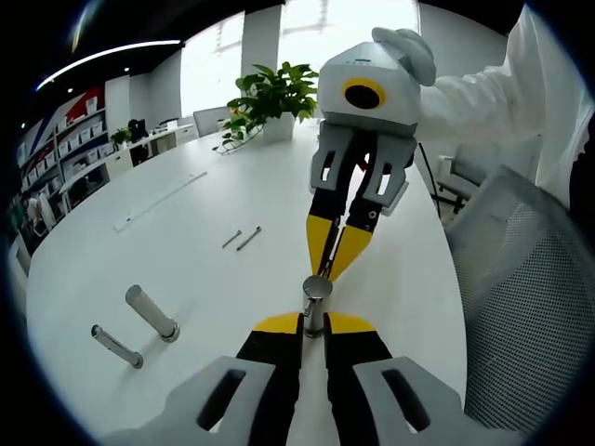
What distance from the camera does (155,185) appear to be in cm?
42.0

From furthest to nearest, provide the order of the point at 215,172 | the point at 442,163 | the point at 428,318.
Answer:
the point at 442,163 → the point at 215,172 → the point at 428,318

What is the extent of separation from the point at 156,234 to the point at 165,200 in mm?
138

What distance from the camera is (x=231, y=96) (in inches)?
95.60

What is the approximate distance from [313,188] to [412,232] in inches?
8.24

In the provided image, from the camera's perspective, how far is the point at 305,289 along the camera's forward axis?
0.125 m

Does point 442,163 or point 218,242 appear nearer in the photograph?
point 218,242

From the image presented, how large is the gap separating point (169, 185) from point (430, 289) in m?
0.588

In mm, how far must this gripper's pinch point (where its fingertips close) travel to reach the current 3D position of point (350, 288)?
94

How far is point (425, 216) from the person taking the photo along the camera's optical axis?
0.327 metres

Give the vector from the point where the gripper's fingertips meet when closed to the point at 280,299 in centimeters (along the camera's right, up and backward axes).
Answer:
(-3.4, -1.4, -7.2)

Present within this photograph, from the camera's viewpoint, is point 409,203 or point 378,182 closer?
point 378,182

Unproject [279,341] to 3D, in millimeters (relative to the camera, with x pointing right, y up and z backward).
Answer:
(-14, -51, -76)

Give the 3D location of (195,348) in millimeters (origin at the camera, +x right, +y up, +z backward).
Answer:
(-105, -111, -131)

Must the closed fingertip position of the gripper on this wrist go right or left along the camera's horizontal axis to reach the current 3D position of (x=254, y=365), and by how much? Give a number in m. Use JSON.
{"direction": "left", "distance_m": 0.023}

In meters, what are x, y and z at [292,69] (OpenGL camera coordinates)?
(-0.072, 0.624, -0.591)

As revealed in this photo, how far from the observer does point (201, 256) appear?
0.226 metres

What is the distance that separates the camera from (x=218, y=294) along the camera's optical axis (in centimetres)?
18.5

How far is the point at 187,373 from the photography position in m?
0.110

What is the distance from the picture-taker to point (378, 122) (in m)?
0.122

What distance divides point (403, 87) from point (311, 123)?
1450 mm

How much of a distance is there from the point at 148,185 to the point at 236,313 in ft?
1.732

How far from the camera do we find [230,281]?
20.1cm

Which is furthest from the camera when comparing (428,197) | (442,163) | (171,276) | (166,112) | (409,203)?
(166,112)

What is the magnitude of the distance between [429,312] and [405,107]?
0.641 ft

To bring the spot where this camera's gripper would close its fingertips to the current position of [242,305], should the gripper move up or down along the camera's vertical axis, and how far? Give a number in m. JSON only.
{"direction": "down", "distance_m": 0.020}
